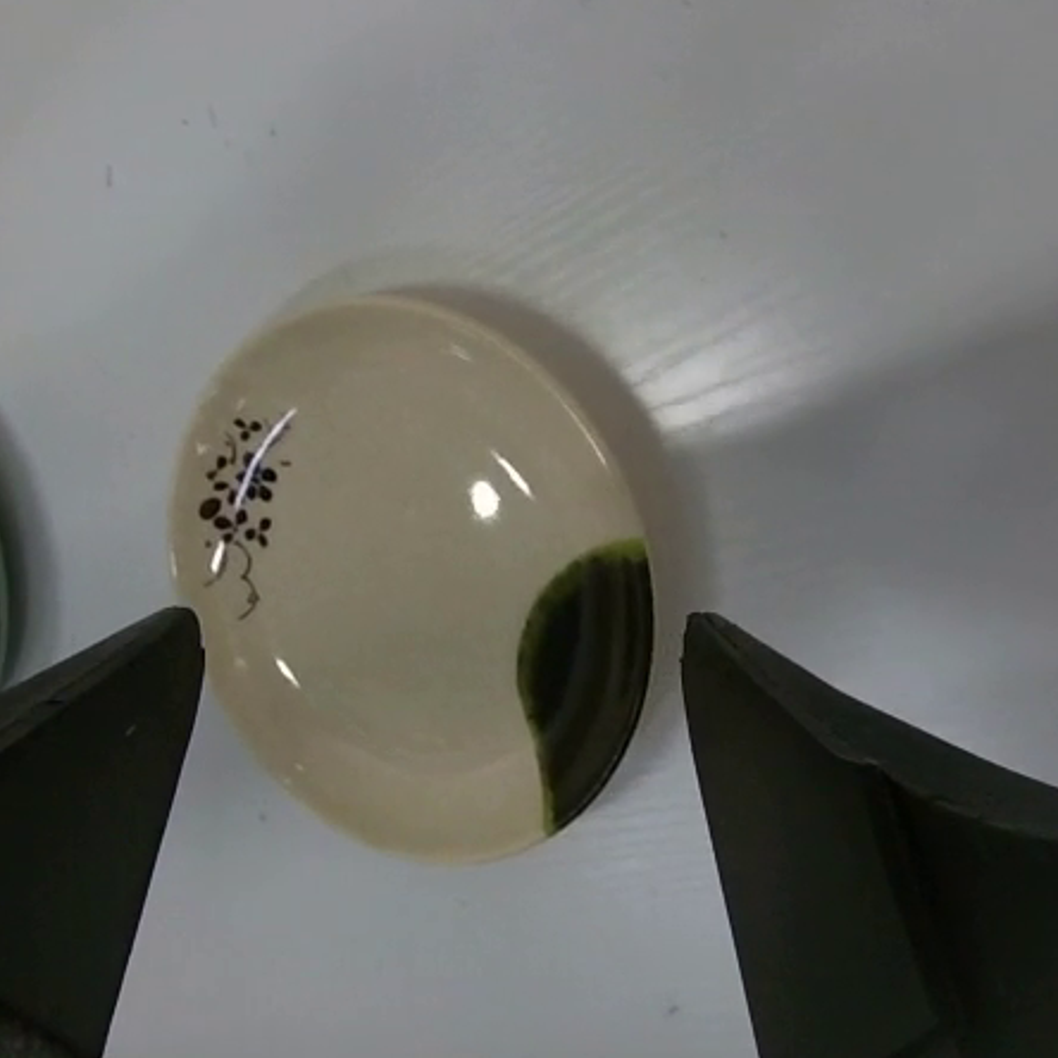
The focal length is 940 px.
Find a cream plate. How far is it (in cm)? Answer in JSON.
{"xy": [413, 561], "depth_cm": 24.9}
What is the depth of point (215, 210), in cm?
26.4
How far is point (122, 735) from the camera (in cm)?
11.7
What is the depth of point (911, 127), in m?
0.175
